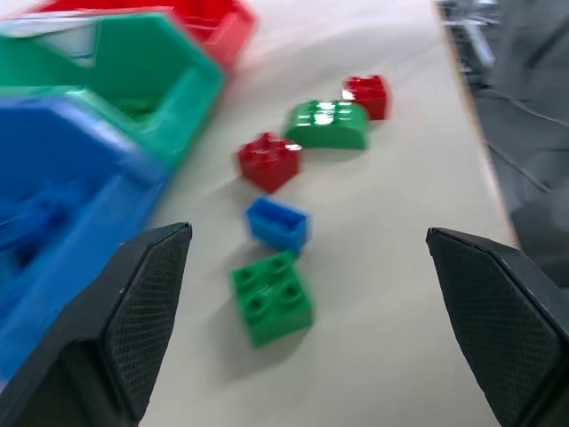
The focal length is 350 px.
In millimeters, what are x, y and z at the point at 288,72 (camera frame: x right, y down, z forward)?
(4, -139, 344)

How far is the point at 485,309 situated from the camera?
0.075 metres

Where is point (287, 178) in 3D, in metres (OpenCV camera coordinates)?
(0.002, -0.024, 0.236)

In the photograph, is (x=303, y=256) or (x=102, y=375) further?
(x=303, y=256)

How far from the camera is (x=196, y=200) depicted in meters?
0.237

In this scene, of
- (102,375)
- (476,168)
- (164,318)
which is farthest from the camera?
(476,168)

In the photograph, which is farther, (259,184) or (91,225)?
(259,184)

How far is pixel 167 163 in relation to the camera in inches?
8.34

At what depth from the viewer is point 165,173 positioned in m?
0.208

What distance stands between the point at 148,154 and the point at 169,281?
0.456 feet

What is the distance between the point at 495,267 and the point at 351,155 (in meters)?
0.186

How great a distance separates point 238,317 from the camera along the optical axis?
0.175 m

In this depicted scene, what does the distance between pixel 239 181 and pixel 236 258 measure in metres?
0.066

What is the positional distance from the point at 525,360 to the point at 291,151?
0.182 meters

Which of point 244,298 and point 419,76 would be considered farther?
point 419,76

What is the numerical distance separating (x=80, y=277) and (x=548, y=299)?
168mm

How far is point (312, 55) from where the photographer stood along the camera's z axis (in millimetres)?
365

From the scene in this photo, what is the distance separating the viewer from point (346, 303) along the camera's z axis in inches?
6.74

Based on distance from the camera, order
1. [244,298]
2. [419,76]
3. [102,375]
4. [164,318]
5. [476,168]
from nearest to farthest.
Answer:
[102,375] → [164,318] → [244,298] → [476,168] → [419,76]

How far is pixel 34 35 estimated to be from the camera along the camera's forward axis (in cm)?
27.7

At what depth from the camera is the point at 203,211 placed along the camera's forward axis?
0.753 ft

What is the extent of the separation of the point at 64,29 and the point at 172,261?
0.285 m

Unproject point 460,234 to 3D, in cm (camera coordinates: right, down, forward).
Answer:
(4.6, 0.5, 9.2)
